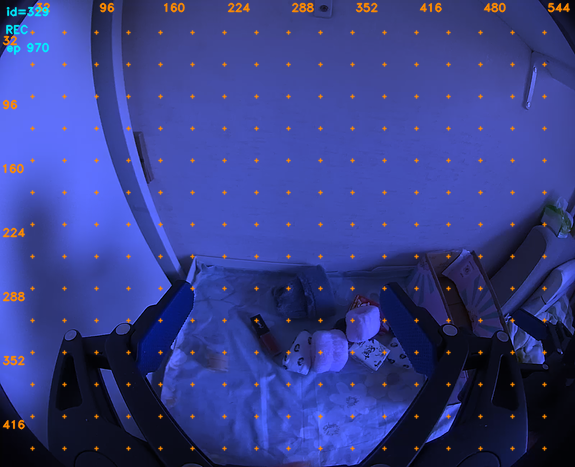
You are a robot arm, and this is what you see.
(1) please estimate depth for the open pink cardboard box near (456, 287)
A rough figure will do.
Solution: 42 cm
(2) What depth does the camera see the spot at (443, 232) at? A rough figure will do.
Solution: 39 cm
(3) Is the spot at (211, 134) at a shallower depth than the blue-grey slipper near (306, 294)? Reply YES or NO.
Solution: YES
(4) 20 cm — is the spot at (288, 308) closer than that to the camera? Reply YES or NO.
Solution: NO
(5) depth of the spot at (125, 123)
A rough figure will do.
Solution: 22 cm
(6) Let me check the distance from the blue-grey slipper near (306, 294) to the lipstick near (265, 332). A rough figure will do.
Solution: 10 cm
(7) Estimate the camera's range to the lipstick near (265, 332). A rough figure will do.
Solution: 37 cm
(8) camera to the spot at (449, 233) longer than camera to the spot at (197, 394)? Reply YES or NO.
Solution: YES
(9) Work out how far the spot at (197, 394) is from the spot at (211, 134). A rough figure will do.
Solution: 42 cm
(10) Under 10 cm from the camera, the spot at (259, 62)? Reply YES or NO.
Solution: NO
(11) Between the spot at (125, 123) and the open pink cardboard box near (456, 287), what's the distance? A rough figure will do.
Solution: 74 cm
